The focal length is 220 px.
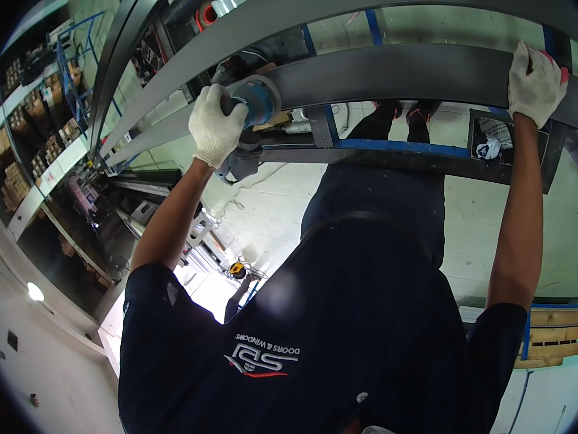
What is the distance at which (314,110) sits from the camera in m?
0.487

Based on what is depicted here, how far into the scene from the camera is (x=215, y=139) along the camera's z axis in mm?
354

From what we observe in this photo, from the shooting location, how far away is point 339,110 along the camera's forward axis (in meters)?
1.161

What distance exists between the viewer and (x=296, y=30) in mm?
343

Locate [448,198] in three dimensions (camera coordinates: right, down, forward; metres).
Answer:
(1.039, -0.118, 1.175)

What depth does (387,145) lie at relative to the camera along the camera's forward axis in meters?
0.469

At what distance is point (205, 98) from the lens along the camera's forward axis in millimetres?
332

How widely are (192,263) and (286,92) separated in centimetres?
486.2

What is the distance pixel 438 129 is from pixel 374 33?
64.2 centimetres

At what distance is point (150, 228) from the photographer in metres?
0.301

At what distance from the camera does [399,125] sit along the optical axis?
986 mm

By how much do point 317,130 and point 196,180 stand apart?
320mm

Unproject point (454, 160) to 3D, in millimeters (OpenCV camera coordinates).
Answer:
(360, -122, 374)

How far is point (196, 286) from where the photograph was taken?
4.999 metres

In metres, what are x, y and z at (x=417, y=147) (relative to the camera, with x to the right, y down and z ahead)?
(0.292, -0.158, 0.429)
